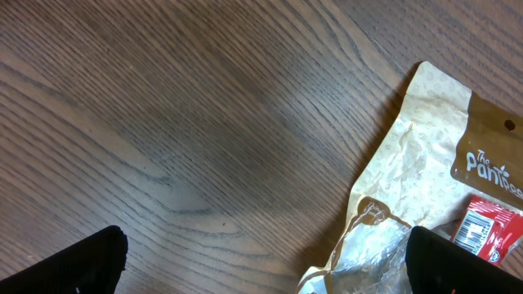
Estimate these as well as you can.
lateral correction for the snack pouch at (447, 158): right 12 cm
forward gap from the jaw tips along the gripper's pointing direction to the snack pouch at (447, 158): 8 cm
